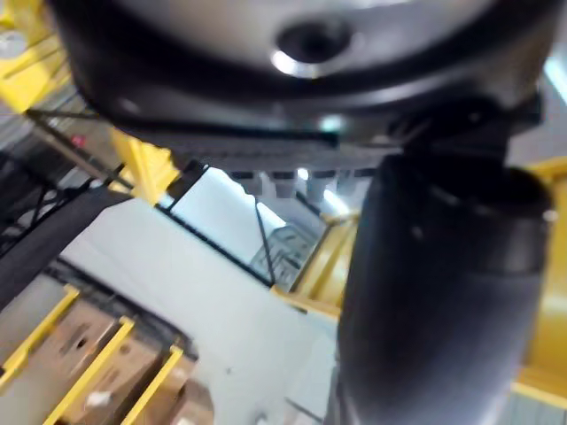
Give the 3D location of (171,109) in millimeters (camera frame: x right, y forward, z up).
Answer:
(-23, 49, 22)

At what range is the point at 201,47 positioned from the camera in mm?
42

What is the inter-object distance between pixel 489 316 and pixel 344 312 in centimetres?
3.2

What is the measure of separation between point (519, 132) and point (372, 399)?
0.201 feet

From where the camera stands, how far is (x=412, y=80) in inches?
1.67

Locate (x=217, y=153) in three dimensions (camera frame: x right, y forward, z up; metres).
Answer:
(-0.019, 0.065, 0.018)

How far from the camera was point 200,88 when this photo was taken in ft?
0.151

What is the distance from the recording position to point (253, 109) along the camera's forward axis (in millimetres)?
48

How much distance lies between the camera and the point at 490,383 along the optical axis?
0.046 meters

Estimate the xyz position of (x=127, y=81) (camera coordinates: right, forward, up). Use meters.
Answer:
(-0.029, 0.046, 0.026)

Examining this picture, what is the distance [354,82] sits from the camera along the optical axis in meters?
0.044

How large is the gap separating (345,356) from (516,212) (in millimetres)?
49

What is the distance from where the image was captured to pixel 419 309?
1.84 inches

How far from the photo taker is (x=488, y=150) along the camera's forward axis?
1.82 inches

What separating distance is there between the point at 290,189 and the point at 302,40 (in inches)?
2.35

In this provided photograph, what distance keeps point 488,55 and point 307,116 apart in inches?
1.15

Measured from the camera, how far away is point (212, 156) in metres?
0.067

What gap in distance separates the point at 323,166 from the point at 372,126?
2.8 cm
